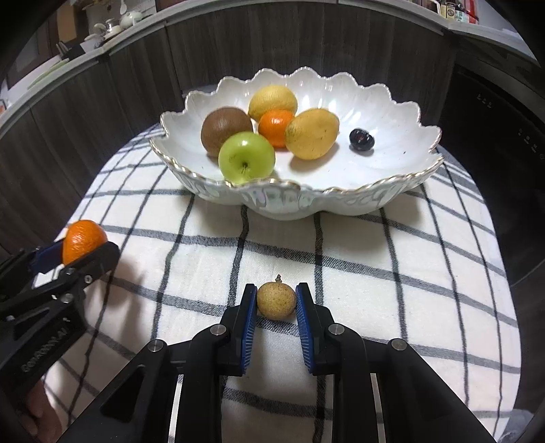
If I'm looking through this camera, how far away is the spot at (443, 274)? Answer: 13.2 centimeters
Need depth of the spot at (229, 90) from the camera. Answer: 24.0 centimeters
The spot at (110, 250) — depth? Answer: 10.8 centimeters
What's the camera depth reading for the spot at (145, 320)? Answer: 12.5 centimeters
The spot at (364, 64) to the spot at (110, 250), how far? Answer: 76.5 centimeters
How much farther off is the spot at (112, 212) than the spot at (272, 292)? Answer: 8.0 centimeters
Distance of the spot at (364, 64) from the lens? Answer: 46.0 centimeters
